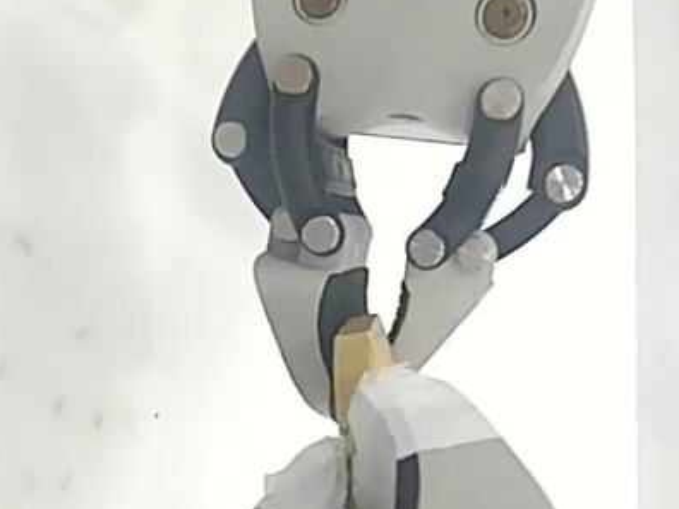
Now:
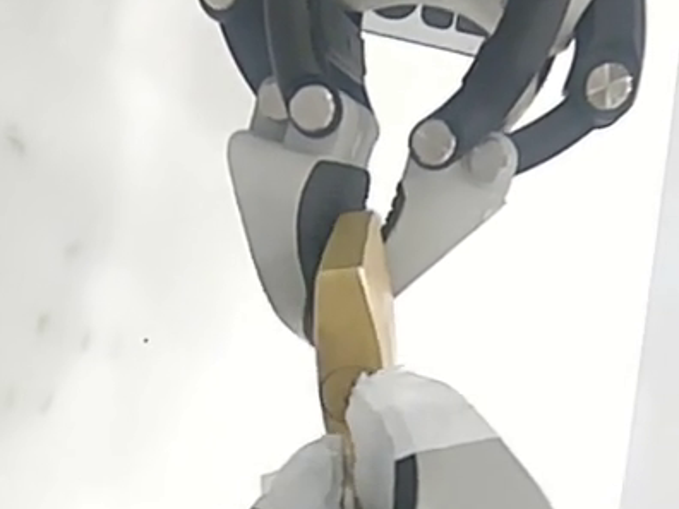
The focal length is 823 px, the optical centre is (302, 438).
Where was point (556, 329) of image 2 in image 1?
[551, 378]
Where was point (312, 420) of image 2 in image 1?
hidden
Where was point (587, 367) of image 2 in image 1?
[586, 412]
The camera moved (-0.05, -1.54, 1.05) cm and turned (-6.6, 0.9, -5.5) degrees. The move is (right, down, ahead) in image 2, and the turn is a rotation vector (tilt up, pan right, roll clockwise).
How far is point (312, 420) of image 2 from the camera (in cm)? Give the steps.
Match in image 1: hidden, so can't triangulate
Estimated depth ≈ 37.0 cm
